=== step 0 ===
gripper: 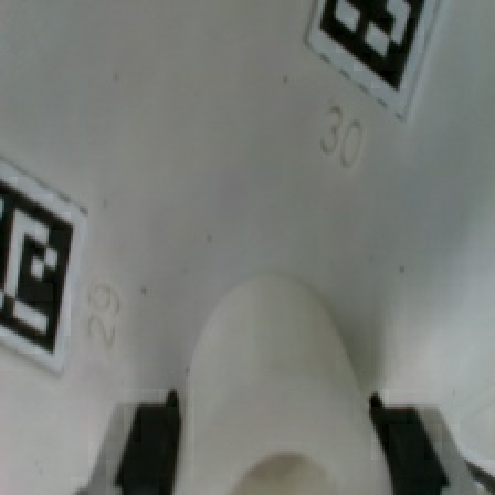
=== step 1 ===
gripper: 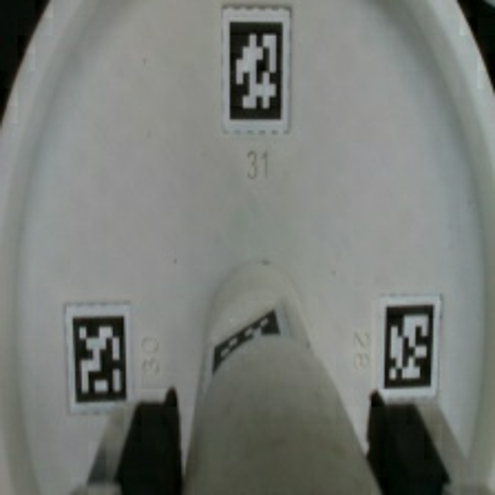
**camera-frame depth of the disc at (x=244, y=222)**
140 millimeters

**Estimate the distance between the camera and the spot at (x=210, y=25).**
132 millimeters

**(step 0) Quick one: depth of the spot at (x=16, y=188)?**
96 millimeters

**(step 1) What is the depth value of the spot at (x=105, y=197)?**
137 millimeters

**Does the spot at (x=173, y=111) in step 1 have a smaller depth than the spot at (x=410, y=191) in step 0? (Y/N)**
N

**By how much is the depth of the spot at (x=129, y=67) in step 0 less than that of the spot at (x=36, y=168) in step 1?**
39 millimeters

